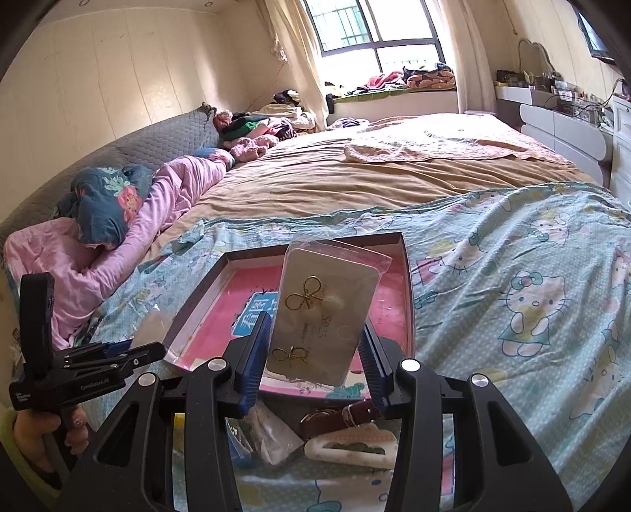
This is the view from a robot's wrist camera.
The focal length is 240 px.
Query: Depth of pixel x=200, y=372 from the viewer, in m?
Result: 0.068
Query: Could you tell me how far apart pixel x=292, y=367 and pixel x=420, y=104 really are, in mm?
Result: 2838
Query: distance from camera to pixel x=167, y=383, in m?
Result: 0.066
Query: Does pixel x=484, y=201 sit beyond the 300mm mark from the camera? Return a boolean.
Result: true
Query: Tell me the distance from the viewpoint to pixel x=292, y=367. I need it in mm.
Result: 109
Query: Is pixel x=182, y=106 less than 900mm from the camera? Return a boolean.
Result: false
